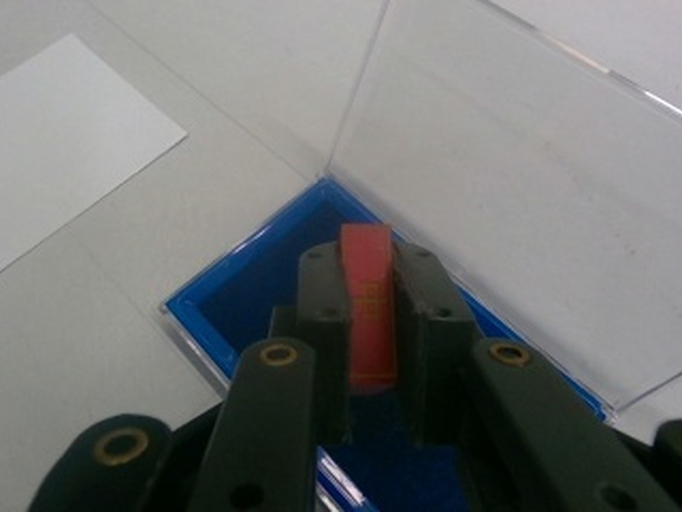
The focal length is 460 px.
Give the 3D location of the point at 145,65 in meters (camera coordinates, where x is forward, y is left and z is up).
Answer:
(0.242, 0.104, 0.102)

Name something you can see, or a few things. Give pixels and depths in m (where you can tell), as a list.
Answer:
- clear lid (557,180)
- small red block (367,306): 0.096 m
- blue box floor (246,291): 0.168 m

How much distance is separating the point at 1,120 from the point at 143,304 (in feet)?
0.435

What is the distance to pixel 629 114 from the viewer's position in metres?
0.233

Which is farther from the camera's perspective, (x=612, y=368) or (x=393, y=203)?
(x=393, y=203)

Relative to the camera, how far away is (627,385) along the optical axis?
173 mm

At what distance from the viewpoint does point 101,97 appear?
0.232 metres

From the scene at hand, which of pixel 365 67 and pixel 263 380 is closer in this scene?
pixel 263 380

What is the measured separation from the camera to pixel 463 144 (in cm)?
22.2

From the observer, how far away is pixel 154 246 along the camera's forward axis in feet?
0.637

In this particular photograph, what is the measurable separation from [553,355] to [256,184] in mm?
141

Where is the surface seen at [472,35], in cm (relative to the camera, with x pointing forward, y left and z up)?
(25.6, -7.2, 12.1)

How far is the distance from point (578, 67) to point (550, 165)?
0.071 meters

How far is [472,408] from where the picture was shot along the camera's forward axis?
0.073 m

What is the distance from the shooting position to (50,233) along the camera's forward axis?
196 mm

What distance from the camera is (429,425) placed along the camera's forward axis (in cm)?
7.8

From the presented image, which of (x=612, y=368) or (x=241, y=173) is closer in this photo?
(x=612, y=368)

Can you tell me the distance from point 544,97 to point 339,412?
215 mm
